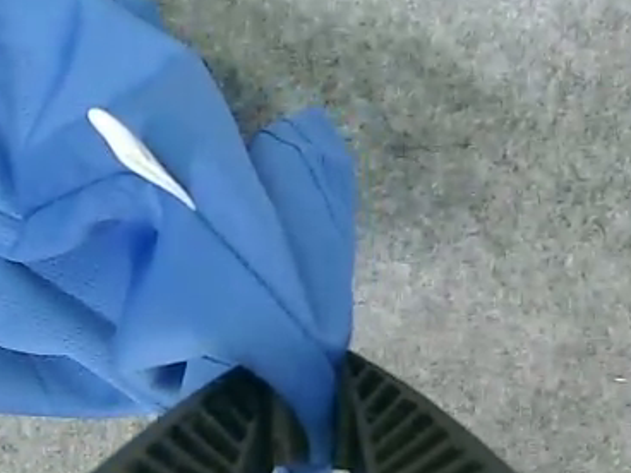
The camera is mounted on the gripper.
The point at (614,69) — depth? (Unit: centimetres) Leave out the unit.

22.5

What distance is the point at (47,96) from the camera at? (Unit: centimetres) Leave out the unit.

16.3

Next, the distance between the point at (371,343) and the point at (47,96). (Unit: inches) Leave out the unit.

4.6

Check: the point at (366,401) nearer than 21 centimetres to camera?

yes

